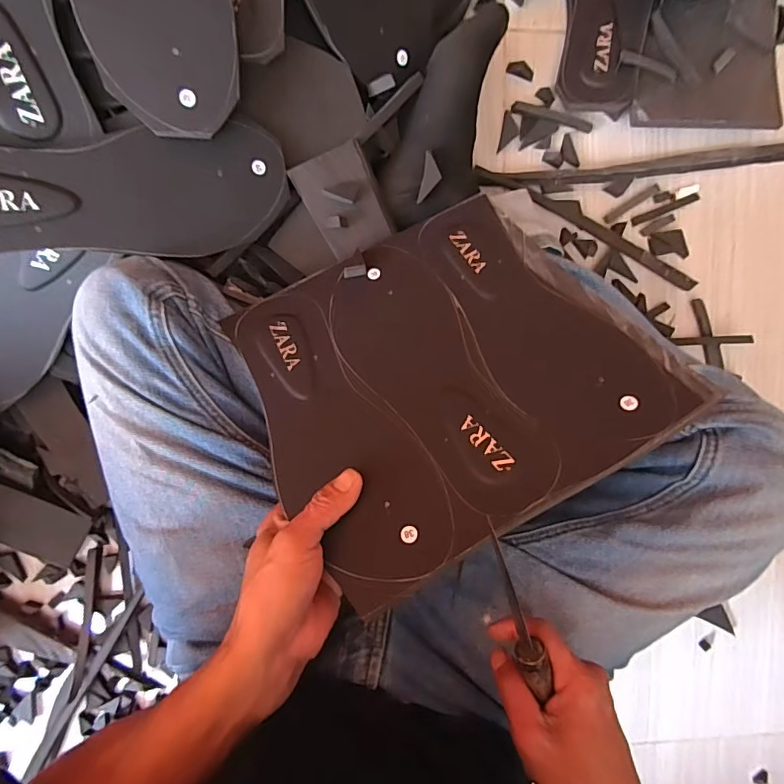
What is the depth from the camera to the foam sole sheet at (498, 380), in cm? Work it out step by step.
Edges: (327, 566), (685, 356)
Real size across the line of sight ≈ 31.0 cm
Size in the image = √((685 − 327)² + (566 − 356)²) = 415 px
Focal length ≈ 460 px
Distance = focal length × real size / size in the image = 460 × 31.0 / 415 = 34.4 cm
